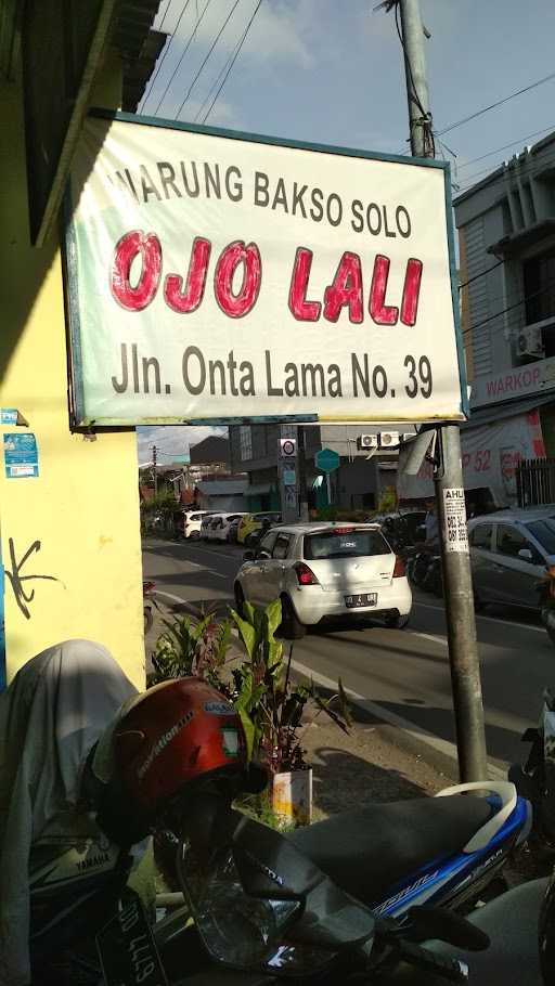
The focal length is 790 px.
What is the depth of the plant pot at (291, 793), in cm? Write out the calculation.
Endpoints: (296, 770), (296, 825)
Real span ~ 28.2 cm
Span in the image = 825 - 770 = 55 px
Depth = focal length * real span / span in the image = 790 * 28.2 / 55 = 405.1 cm
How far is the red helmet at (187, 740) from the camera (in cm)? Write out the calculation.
Endpoints: (112, 777), (235, 709)
Real span ~ 30.4 cm
Span in the image = sqrt((235 - 112)**2 + (777 - 709)**2) = 141 px
Depth = focal length * real span / span in the image = 790 * 30.4 / 141 = 170.3 cm
